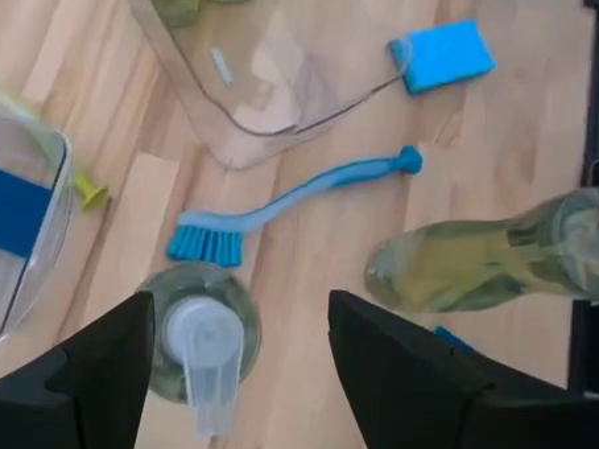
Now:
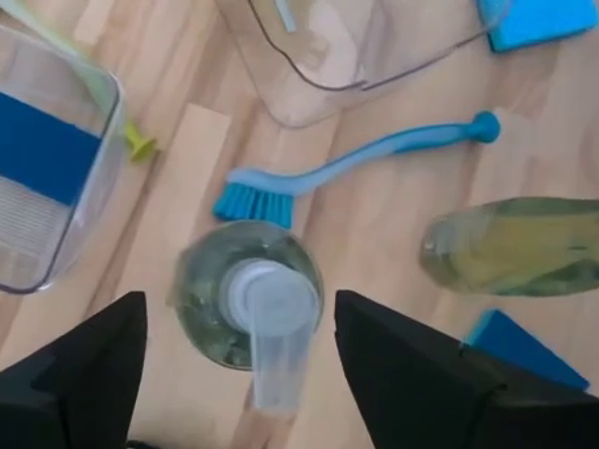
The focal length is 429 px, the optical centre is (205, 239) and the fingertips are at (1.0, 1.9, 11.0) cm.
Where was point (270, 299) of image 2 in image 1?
[204, 334]
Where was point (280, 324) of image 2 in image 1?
[212, 357]
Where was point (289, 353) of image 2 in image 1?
[221, 383]
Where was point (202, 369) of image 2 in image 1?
[164, 409]
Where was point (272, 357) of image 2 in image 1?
[209, 385]
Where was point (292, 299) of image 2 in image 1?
[223, 333]
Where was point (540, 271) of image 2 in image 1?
[469, 287]
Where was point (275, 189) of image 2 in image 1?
[224, 228]
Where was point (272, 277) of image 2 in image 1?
[205, 312]
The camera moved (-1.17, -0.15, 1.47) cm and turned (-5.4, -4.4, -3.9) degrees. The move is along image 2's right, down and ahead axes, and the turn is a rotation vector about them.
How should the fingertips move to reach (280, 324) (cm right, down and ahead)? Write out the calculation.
Same point in image 1: (212, 357)
Lens distortion: small
Without the rotation = (212, 357) rotated by (5.4, 4.4, 3.9) degrees = (238, 316)
Disparity in x = 238 - 280 = -42 px
Pixels from centre = 238 - 205 = 33 px
Depth = (focal length × move right - pixels from centre × move ahead) / disparity = (429 × (-1.17) - 33 × 1.47) / (-42) = (-501.93 - 48.51) / (-42) = -550.44 / (-42) = 13.1 cm
Right of the camera = (x - centre x) × depth / focal length = (280 - 205) × 13.1 / 429 = 2.3 cm
Down from the camera = (y - centre y) × depth / focal length = (324 - 239) × 13.1 / 429 = 2.6 cm
From the fingertips = (right, down, depth) - fingertips = (2.3, 2.6, 13.1) - (1.0, 1.9, 11.0) = (1.3, 0.7, 2.1) cm
Between the fingers? no
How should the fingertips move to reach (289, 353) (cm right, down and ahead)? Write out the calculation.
Same point in image 1: (221, 383)
Lens distortion: small
Without the rotation = (221, 383) rotated by (5.4, 4.4, 3.9) degrees = (245, 342)
Disparity in x = 245 - 289 = -44 px
Pixels from centre = 245 - 205 = 40 px
Depth = (focal length × move right - pixels from centre × move ahead) / disparity = (429 × (-1.17) - 40 × 1.47) / (-44) = (-501.93 - 58.8) / (-44) = -560.73 / (-44) = 12.7 cm
Right of the camera = (x - centre x) × depth / focal length = (289 - 205) × 12.7 / 429 = 2.5 cm
Down from the camera = (y - centre y) × depth / focal length = (353 - 239) × 12.7 / 429 = 3.4 cm
From the fingertips = (right, down, depth) - fingertips = (2.5, 3.4, 12.7) - (1.0, 1.9, 11.0) = (1.5, 1.5, 1.7) cm
Between the fingers? no
